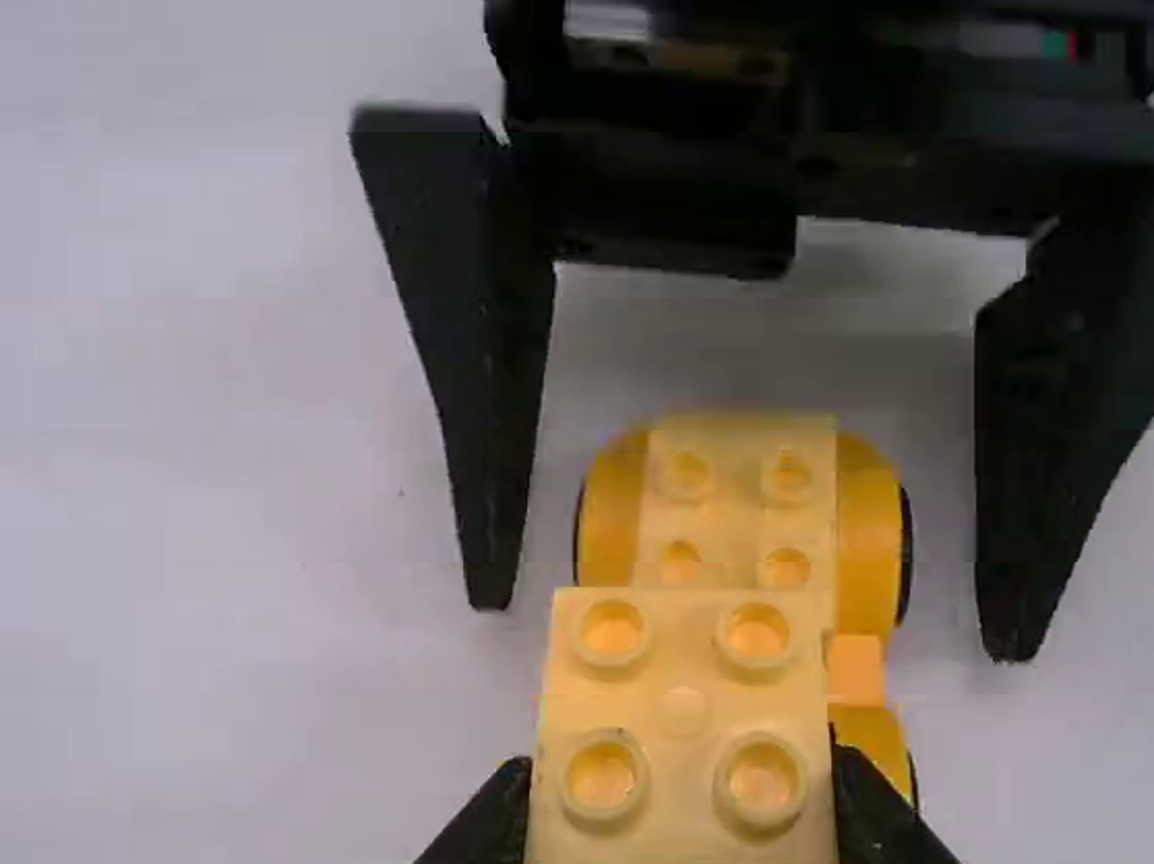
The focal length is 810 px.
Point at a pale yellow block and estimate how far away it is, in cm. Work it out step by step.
Pixel: (683, 831)
Edge pixels: (532, 790), (830, 790)
Span in the image = 830 - 532 = 298 px
True span ≈ 3.1 cm
Depth = focal length · true span / span in the image = 810 · 3.1 / 298 = 8.4 cm
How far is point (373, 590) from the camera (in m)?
0.172
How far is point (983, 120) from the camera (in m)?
0.113
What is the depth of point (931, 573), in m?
0.166
